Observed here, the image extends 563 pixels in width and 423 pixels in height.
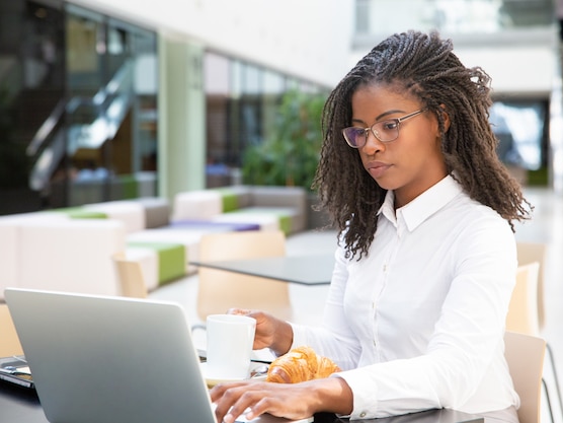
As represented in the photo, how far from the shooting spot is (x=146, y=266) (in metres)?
7.25

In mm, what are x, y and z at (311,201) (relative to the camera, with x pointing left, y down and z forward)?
(-465, -157, 13405)

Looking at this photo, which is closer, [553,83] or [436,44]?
[436,44]

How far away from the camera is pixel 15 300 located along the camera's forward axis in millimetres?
1256

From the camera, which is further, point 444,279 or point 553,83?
point 553,83

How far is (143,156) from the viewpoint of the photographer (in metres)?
13.4

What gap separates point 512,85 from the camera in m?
23.3

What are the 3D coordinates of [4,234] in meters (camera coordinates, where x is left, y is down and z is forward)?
(2.21, 0.19, 6.87)

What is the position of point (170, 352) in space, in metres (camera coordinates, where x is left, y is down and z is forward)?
(0.15, 0.18, 1.13)

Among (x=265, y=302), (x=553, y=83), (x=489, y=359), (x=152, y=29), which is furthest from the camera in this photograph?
(x=553, y=83)

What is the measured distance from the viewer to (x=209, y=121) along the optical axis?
49.6ft

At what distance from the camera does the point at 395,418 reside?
1.34m

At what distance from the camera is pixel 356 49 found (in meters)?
24.1

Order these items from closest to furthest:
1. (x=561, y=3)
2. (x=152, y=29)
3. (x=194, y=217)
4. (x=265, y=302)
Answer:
(x=265, y=302) → (x=194, y=217) → (x=152, y=29) → (x=561, y=3)

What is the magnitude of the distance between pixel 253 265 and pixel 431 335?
2358 millimetres

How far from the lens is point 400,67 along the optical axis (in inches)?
62.9

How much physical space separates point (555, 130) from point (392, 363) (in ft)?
71.1

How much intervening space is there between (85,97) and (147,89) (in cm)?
183

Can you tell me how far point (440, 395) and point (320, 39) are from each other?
19.9 m

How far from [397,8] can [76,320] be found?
76.6 feet

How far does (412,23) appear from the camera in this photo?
2307 cm

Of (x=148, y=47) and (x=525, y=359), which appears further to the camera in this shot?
(x=148, y=47)

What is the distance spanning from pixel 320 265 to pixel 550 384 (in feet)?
4.71
